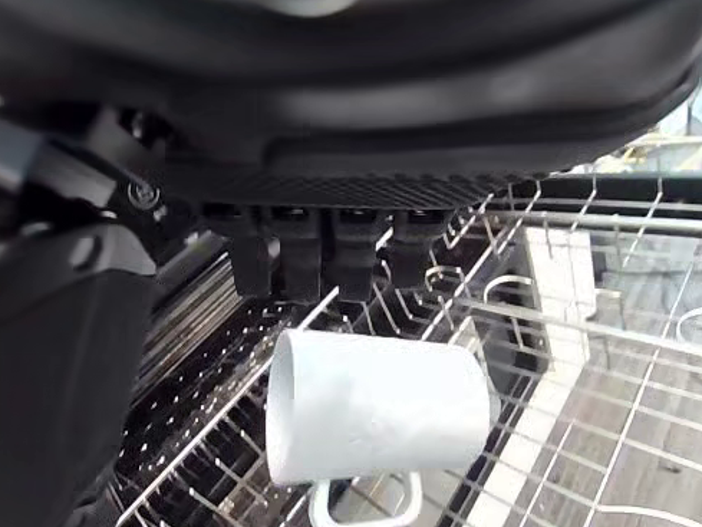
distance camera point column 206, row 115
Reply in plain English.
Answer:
Point column 206, row 115 sits 5.9 centimeters from the camera.
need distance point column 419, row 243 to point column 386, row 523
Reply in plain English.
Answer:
As the crow flies, point column 419, row 243 to point column 386, row 523 is 19.6 centimeters.
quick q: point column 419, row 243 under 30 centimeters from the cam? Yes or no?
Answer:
yes
